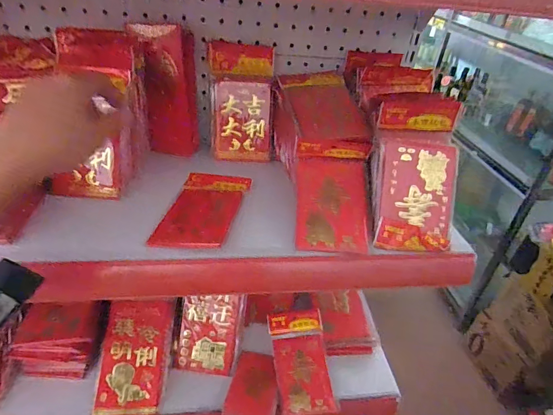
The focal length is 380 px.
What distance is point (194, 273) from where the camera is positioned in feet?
1.343

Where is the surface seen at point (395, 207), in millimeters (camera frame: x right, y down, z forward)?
(130, 0, 412)

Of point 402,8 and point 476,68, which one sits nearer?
point 402,8

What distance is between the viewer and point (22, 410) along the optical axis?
519 mm

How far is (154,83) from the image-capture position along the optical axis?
0.502 m

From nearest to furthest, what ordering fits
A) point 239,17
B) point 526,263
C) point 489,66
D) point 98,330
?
point 239,17
point 98,330
point 526,263
point 489,66

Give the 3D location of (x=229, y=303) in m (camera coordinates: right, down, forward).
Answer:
(-0.075, 0.154, 0.603)

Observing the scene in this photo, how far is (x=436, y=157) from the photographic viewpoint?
412 mm

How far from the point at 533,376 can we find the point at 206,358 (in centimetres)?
130.6

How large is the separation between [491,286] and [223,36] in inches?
57.37

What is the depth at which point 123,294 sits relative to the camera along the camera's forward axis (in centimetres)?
38.5

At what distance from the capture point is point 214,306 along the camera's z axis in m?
0.604

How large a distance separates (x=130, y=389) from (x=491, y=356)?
143.2 cm

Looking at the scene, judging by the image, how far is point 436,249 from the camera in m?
0.408

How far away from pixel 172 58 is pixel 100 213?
21.7 centimetres

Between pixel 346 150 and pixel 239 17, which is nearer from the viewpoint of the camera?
pixel 346 150

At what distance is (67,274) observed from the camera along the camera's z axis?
353 millimetres

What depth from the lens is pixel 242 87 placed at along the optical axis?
53.1 centimetres

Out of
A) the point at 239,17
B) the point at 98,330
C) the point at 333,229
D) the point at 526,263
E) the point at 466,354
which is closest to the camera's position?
the point at 333,229

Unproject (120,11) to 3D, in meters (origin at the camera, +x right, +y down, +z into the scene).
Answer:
(-0.204, -0.255, 0.493)

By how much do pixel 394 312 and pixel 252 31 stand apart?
159.8 centimetres

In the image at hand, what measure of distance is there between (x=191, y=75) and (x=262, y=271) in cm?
28.5
